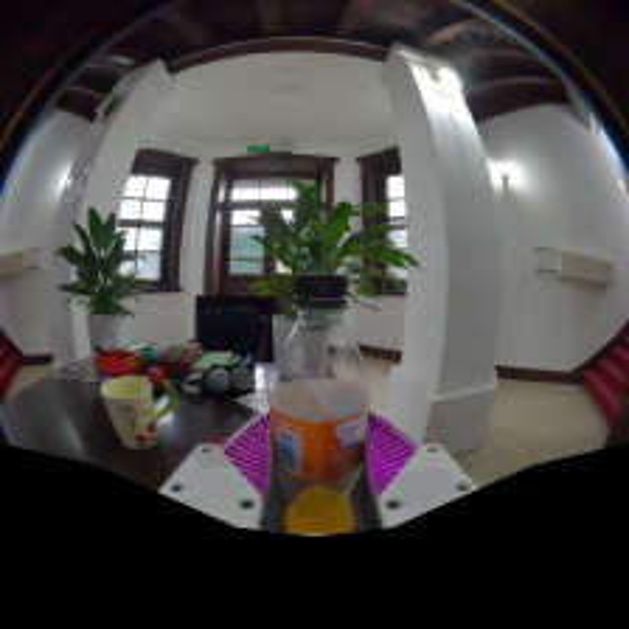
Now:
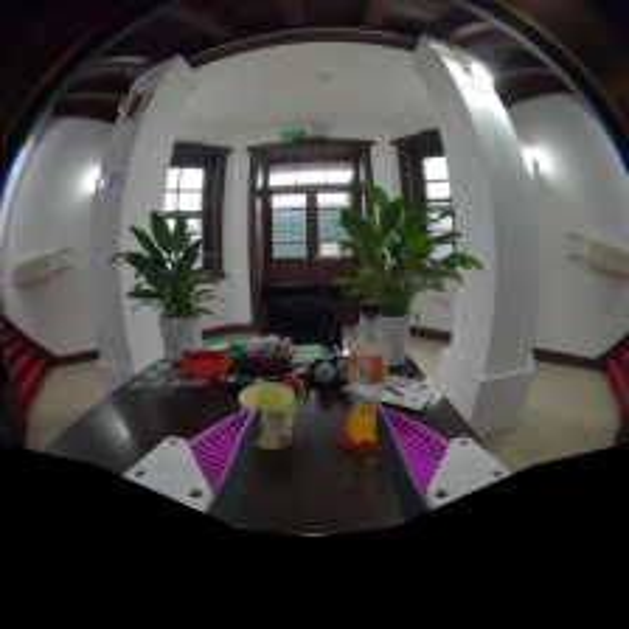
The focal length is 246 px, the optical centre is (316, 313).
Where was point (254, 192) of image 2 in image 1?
[215, 205]
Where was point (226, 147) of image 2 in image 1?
[193, 158]
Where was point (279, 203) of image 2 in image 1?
[239, 218]
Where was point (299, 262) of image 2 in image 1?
[254, 279]
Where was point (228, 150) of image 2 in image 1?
[195, 161]
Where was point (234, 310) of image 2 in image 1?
[189, 327]
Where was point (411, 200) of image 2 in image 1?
[371, 218]
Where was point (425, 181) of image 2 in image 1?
[388, 199]
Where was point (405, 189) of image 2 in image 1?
[366, 207]
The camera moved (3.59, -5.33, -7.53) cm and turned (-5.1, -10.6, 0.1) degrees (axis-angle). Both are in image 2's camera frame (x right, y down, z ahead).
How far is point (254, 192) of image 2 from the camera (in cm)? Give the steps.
In image 1: (215, 205)
Lens distortion: too large to triangulate
Depth ≈ 341.7 cm
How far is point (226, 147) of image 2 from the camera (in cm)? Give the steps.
In image 1: (193, 158)
Lens distortion: too large to triangulate
Depth ≈ 312.3 cm
